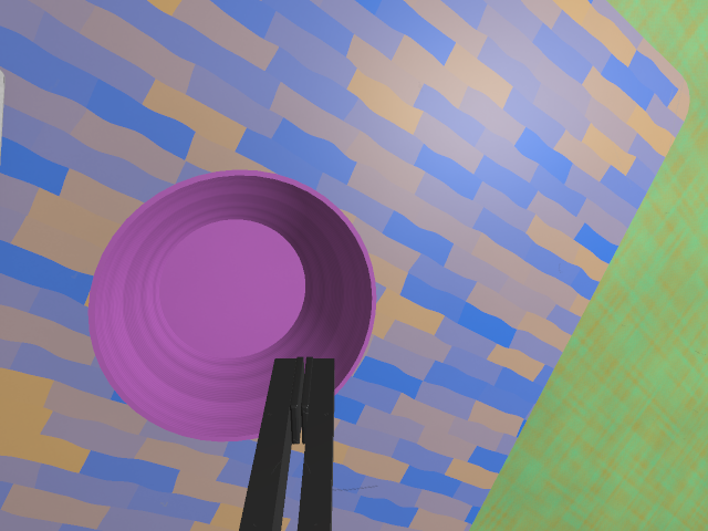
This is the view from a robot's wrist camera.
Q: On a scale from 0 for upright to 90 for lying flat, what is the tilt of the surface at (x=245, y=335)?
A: 90°
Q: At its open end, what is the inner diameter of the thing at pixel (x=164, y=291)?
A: 3.4 inches
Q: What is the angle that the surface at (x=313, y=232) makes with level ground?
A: 58°
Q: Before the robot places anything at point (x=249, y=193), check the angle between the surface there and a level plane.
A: 59°
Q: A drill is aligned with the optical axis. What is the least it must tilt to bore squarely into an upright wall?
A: 67°
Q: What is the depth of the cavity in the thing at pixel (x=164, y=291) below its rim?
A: 1.1 inches
